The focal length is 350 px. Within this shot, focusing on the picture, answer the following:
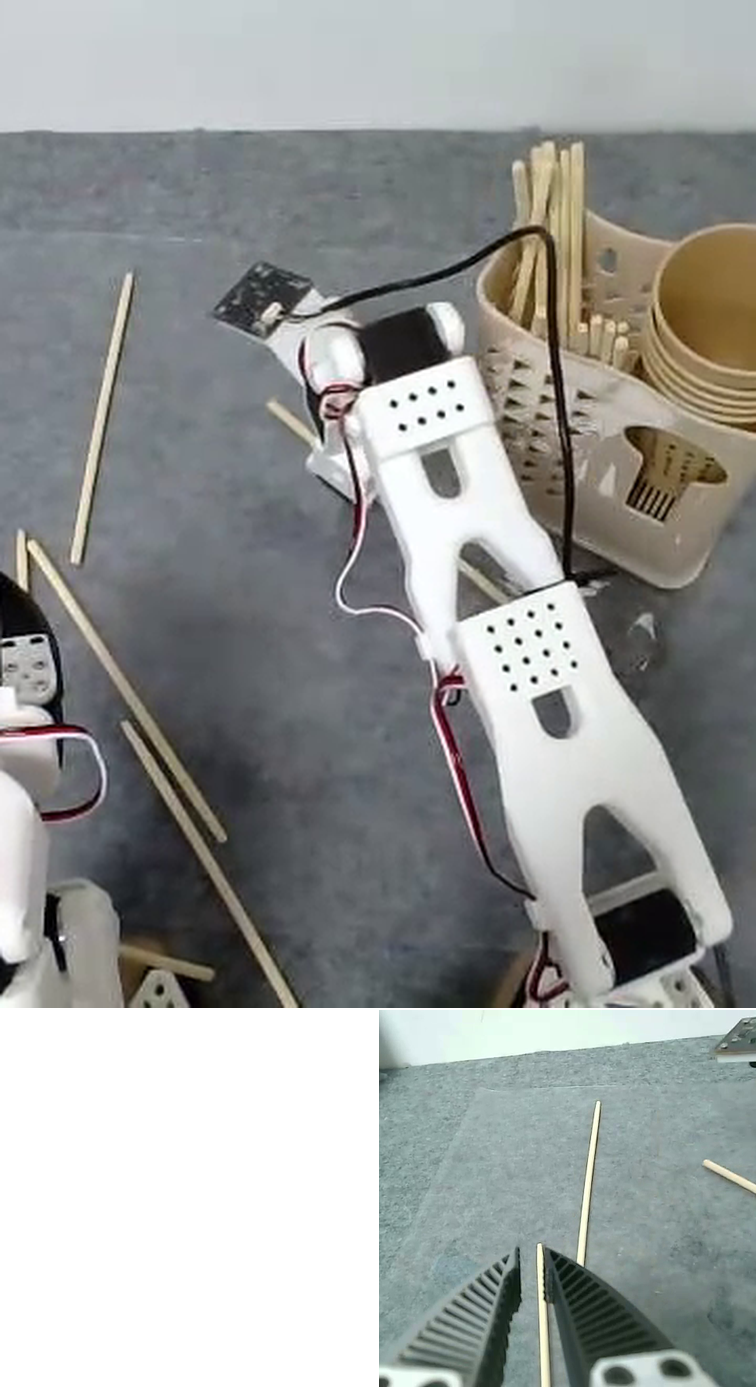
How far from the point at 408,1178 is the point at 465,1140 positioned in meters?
0.067

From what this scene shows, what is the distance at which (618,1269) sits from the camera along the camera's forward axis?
253 mm

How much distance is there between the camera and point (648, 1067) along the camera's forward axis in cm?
40.5

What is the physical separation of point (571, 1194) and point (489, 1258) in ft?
0.280

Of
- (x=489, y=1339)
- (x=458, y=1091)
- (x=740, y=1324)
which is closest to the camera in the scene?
(x=489, y=1339)

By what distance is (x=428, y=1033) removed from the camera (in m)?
0.443

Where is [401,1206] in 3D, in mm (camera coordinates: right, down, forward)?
(-150, 7, 314)

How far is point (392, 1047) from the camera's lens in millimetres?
458

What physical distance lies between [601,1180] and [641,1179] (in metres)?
0.033

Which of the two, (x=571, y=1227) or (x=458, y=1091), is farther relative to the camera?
(x=458, y=1091)

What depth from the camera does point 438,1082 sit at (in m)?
0.438

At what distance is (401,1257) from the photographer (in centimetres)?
27.8

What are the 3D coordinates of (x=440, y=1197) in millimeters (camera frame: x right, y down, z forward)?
(-114, 0, 314)

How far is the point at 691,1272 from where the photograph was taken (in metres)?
0.246

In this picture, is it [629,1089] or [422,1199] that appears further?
[629,1089]

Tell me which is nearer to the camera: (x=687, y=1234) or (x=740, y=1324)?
(x=740, y=1324)

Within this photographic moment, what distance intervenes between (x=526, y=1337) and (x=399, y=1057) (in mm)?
417

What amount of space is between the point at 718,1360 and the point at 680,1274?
0.185 feet

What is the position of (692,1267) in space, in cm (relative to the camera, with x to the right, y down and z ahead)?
(8.5, 4.7, 24.9)

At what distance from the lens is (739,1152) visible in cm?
31.0

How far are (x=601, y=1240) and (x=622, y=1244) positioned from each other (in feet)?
0.052

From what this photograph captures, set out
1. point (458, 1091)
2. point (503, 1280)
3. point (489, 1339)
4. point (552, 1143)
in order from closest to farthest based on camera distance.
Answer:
1. point (489, 1339)
2. point (503, 1280)
3. point (552, 1143)
4. point (458, 1091)

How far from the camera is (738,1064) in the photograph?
389 millimetres
